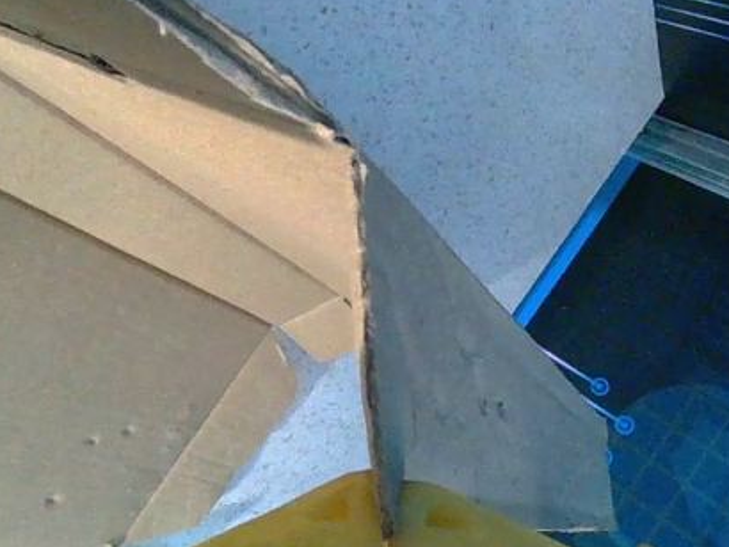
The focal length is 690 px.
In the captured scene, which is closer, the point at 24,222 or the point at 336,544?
the point at 336,544

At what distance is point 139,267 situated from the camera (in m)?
0.33

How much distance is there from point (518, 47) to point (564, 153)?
5.85 inches

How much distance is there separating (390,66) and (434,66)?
3.9 cm

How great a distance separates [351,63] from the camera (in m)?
0.35

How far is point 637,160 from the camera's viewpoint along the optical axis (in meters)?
0.73

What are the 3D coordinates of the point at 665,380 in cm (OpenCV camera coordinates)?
(28.5, 10.1, 64.7)

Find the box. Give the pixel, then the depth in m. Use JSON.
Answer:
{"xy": [80, 356], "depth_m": 0.328}

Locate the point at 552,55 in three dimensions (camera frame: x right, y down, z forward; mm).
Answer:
(134, -156, 489)

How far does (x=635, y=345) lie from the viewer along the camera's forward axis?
2.200 feet

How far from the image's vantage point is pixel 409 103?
404 mm

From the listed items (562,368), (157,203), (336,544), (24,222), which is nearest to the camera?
(336,544)

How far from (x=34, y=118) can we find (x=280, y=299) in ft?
0.58

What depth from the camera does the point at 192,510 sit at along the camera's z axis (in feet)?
1.46

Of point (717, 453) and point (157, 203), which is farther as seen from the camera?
point (717, 453)

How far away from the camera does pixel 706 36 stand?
1.833ft

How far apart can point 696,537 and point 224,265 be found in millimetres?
485

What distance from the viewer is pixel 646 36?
58.4 centimetres
